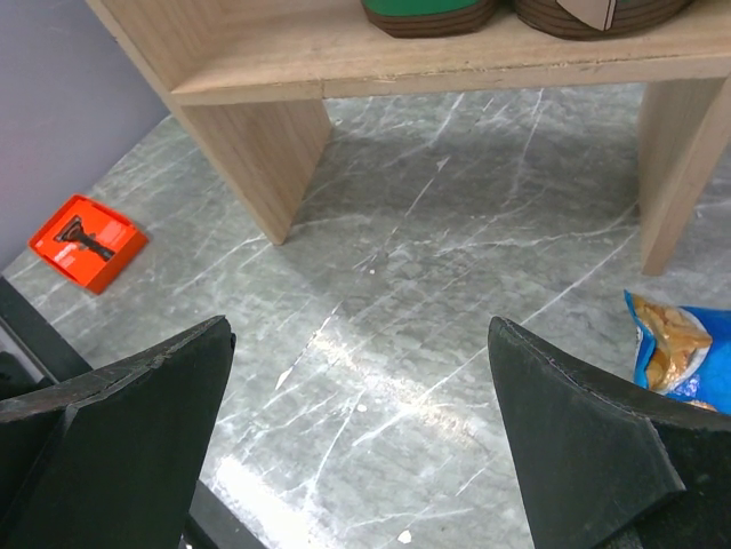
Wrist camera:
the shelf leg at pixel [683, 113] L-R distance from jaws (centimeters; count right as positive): 21.8
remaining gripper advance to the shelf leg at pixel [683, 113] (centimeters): 20.2
